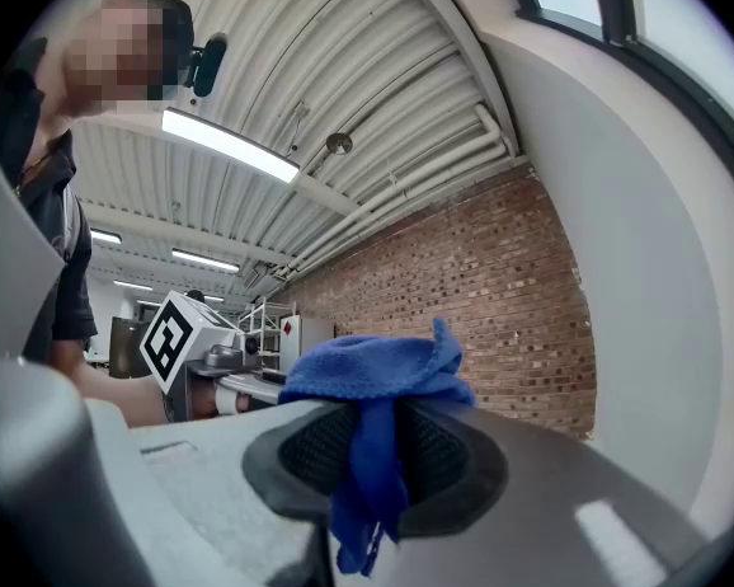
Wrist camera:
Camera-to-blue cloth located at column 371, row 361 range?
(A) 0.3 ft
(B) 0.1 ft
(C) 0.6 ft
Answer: A
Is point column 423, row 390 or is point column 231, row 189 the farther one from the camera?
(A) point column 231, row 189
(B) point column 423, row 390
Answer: A
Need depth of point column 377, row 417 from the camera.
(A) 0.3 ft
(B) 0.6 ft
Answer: A
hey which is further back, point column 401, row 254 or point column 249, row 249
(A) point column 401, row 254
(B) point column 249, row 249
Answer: B
